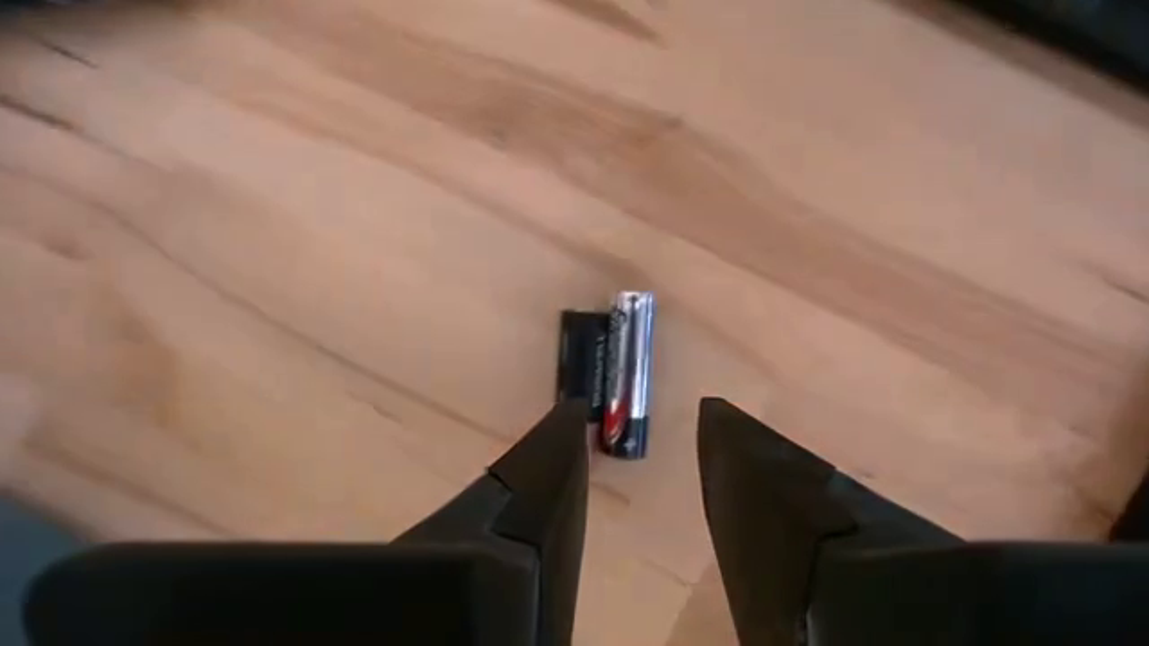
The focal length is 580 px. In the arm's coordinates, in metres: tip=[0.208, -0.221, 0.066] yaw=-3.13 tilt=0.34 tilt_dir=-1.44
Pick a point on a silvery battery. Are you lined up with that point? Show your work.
Silvery battery: pixel (627, 375)
Spot straight below the gripper: (629, 388)
Gap right in the picture ≈ 0.000 m
Gap up in the picture ≈ 0.003 m
Picture right, in the arm's axes = (cos(yaw), sin(yaw)) = (cos(-3.13), sin(-3.13)) = (-1.000, -0.012)
Picture up, in the arm's axes = (-sin(yaw), cos(yaw)) = (0.012, -1.000)
Move = gap right × picture right + gap up × picture up = 0.000 × (-1.000, -0.012) + 0.003 × (0.012, -1.000) = (0.000, -0.003) m
New position = tip + move = (0.208, -0.221) + (0.000, -0.003) = (0.208, -0.224) m
Distance to move = √(0.000² + (-0.003)²) = 0.003 m
Lined up (within 0.02 m)? 0.003 < 0.02, so yes
